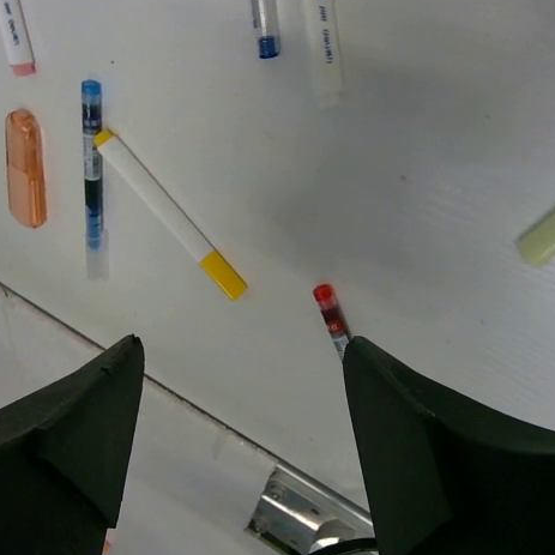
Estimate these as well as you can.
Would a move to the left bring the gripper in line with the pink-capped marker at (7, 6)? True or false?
true
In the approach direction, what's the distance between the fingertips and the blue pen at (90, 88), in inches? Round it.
6 in
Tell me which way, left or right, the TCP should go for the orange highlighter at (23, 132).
left
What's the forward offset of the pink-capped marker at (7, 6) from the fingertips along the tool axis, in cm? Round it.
19 cm
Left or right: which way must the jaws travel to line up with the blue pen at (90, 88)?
left
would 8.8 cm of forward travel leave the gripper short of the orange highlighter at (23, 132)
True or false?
true
